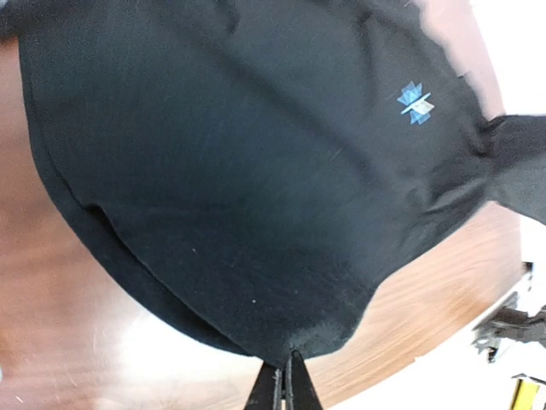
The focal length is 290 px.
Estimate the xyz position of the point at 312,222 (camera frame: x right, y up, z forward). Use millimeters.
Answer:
(32, -8, 279)

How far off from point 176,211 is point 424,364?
40.2 centimetres

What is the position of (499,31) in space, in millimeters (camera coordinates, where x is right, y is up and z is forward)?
(565, 469, 485)

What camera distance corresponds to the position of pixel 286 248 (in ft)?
0.878

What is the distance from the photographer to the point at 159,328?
0.733 feet

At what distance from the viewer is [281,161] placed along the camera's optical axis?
0.264 meters

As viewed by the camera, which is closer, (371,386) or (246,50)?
(246,50)

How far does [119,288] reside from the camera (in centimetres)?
21.1

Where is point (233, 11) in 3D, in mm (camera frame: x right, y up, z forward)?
(-48, 206, 241)

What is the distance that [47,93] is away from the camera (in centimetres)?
17.6

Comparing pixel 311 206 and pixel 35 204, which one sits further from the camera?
pixel 311 206

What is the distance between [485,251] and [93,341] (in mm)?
579

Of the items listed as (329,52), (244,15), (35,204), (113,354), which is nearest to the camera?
(35,204)

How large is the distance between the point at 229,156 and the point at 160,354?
188mm

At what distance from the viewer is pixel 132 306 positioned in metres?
0.215

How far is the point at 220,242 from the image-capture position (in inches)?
9.27

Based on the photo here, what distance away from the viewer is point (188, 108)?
22.9 cm

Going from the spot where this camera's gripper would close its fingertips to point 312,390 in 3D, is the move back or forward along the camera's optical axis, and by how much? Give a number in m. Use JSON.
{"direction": "back", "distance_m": 0.027}

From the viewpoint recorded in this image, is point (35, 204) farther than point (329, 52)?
No

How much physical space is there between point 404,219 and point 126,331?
0.322 m

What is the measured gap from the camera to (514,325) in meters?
0.381

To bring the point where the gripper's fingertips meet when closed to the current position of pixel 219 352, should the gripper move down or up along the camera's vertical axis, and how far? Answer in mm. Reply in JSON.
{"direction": "down", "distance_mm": 76}

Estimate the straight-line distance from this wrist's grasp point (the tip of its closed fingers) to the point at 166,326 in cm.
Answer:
17.3

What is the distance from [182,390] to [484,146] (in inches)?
21.62

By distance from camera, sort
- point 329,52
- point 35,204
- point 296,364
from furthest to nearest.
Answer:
point 329,52, point 35,204, point 296,364

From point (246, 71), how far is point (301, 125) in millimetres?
76

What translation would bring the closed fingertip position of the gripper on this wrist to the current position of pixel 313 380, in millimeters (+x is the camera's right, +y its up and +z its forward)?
(36, -132, 189)
